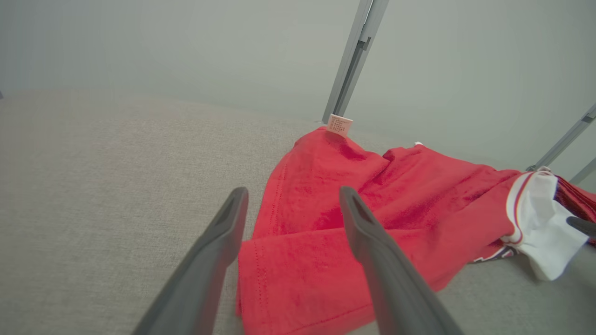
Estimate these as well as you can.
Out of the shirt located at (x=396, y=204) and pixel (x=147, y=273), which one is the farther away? shirt located at (x=396, y=204)
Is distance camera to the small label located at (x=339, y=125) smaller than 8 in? No.
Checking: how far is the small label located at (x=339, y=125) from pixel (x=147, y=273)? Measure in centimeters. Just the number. 22.0
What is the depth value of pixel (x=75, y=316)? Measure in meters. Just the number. 0.128
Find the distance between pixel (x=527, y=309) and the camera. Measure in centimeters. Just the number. 20.1
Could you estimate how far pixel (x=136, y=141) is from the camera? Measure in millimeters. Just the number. 261
